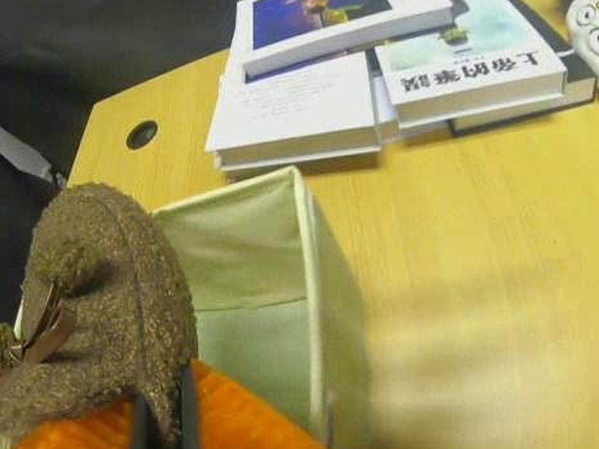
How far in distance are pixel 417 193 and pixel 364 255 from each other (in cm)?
7.9

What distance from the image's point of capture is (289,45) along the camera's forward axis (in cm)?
39.4

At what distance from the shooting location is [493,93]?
325 mm

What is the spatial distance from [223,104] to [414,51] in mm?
208

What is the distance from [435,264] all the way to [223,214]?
0.623 ft

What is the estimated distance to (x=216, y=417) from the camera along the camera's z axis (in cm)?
10.6

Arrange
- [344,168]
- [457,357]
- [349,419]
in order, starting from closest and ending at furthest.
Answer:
[349,419] → [457,357] → [344,168]

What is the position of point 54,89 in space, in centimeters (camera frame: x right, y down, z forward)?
(-47.7, -31.6, 71.0)

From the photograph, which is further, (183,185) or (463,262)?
(183,185)

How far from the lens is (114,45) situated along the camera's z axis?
0.645 meters

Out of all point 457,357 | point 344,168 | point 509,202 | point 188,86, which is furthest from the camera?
point 188,86

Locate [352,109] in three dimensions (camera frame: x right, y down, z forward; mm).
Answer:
(51, -112, 358)

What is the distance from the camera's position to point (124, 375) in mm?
110

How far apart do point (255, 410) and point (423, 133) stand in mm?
350

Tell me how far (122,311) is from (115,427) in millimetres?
44

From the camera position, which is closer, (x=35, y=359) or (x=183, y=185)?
(x=35, y=359)

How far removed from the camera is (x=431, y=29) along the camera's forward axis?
369mm

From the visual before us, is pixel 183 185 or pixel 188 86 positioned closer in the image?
pixel 183 185

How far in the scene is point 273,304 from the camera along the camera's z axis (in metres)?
0.332

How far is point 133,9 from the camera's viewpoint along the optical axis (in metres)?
0.588

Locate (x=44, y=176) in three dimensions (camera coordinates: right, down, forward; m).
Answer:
(-0.640, -0.139, 0.932)

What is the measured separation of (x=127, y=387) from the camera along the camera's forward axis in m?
0.109

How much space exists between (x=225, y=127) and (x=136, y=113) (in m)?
0.299
